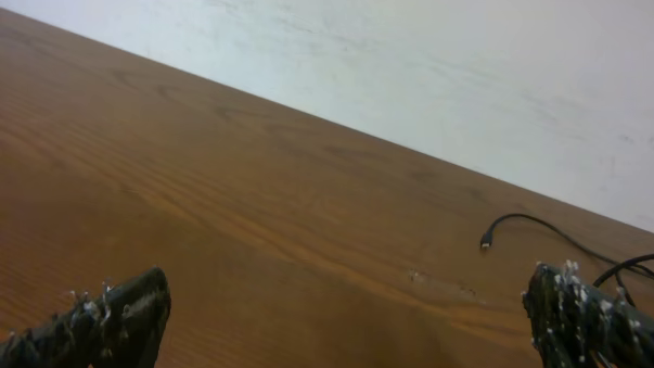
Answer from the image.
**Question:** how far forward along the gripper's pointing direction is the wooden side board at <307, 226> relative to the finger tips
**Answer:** around 253 millimetres

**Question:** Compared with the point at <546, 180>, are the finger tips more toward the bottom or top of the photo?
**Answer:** bottom

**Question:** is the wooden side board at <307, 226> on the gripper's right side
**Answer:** nope

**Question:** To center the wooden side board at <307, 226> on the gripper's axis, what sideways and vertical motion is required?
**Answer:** 41 millimetres left and 139 millimetres down

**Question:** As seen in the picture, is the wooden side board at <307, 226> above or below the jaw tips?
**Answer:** above

